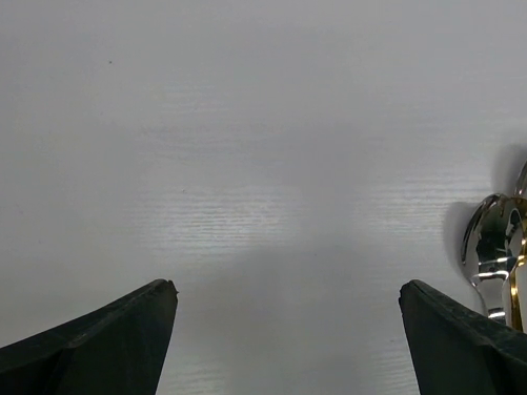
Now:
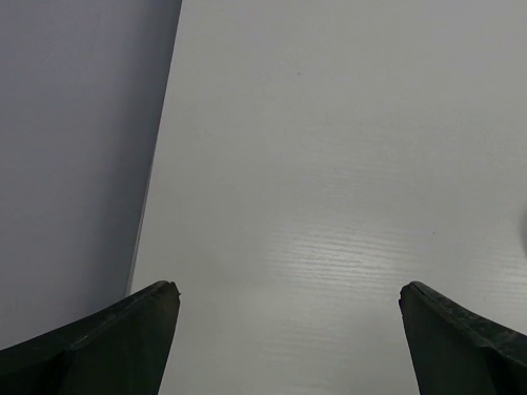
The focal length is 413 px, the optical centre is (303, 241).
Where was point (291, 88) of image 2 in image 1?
[104, 88]
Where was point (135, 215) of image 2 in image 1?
out of view
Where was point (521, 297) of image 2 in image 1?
hidden
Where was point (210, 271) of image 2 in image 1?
hidden
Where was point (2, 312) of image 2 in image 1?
out of view
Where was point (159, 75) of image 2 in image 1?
out of view
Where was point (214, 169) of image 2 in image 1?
[9, 214]
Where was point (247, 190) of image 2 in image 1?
[66, 237]
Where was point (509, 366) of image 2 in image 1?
on the gripper
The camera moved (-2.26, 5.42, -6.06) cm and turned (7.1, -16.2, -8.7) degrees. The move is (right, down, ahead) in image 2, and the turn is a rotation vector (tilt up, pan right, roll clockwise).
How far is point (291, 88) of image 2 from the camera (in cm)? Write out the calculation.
Match in image 1: (104, 88)
Lens distortion: small
Without the rotation = (104, 88) rotated by (-7.1, 16.2, 8.7) degrees = (256, 137)
Parallax in y = 137 - 88 = 49 px
Pixels from centre = 137 - 241 = -104 px
Depth = (focal length * move down - pixels from centre * move ahead) / parallax = (413 * 5.42 - (-104) * (-6.06)) / 49 = (2238.46 - 630.24) / 49 = 1608.22 / 49 = 32.8 cm
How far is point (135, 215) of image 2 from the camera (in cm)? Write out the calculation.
Match in image 1: out of view, so can't triangulate
Depth ~ 34.7 cm
